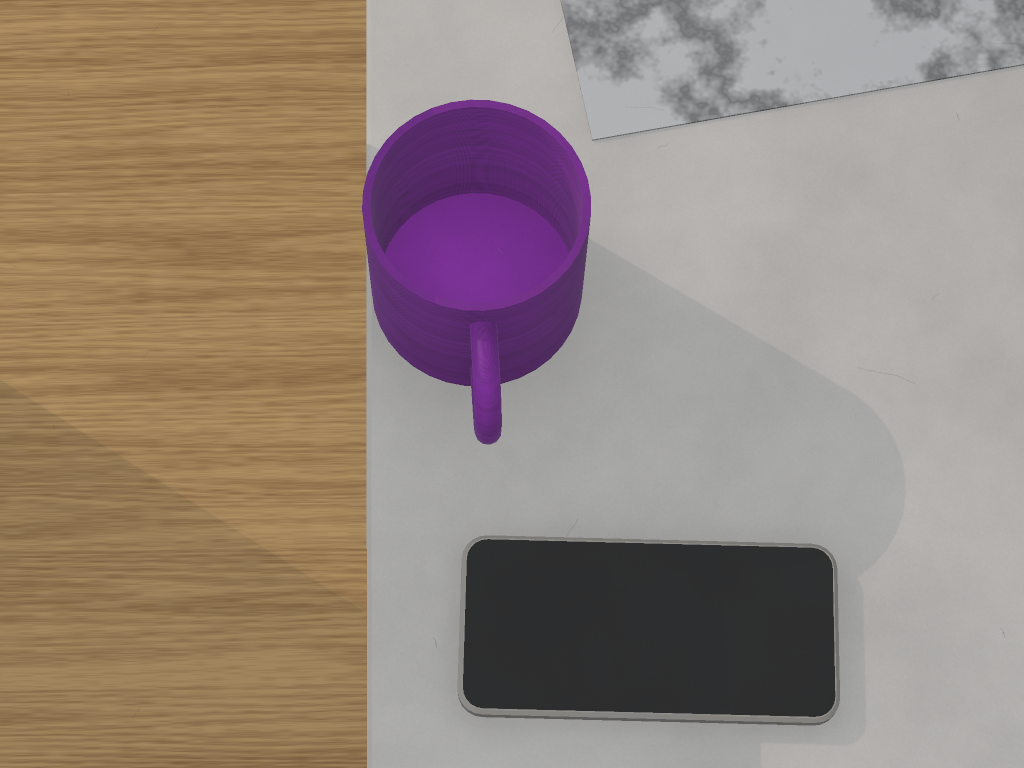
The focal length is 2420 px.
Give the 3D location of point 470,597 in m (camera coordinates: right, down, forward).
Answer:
(-0.016, 0.080, 0.905)

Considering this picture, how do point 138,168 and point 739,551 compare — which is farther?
point 138,168

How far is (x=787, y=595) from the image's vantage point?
2.977 feet

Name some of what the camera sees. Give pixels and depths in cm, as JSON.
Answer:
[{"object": "phone", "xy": [649, 630], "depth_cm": 90.2}]

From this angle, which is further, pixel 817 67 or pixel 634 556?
pixel 817 67

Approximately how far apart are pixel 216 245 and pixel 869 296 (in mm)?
1062

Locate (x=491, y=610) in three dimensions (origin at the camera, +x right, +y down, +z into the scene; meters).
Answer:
(-0.008, 0.085, 0.904)

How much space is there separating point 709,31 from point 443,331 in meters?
0.194

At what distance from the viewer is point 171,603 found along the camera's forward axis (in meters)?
1.849

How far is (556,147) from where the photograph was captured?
0.890 metres

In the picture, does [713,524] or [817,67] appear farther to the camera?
[817,67]

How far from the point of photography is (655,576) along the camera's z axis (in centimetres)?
90.9

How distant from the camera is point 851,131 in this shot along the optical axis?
3.212ft

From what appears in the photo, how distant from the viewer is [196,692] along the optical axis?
1827 millimetres

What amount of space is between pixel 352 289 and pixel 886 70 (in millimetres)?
990

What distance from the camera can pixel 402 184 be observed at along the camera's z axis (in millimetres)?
924

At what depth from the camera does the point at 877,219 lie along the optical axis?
0.966m

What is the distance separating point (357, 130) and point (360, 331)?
175 millimetres
